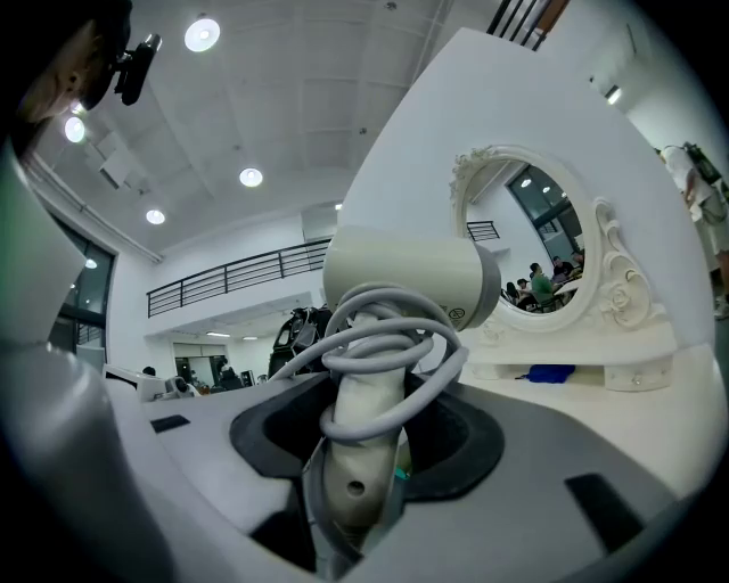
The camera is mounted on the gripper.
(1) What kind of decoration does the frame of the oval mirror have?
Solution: It has ornate, raised scrollwork carved in a floral style.
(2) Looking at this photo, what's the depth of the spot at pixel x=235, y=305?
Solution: Approximately 352.3 cm.
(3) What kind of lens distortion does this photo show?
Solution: Fisheye distortion with dark corners
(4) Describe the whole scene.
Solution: A pale hair dryer with a grey cord wrapped around it is held in front of the camera, with a white vanity and ornate oval mirror behind it. The setting is a large, bright indoor space with round ceiling lights and an upper level edged by a black railing. People can be seen in the mirror's reflection and around the edges of the view.
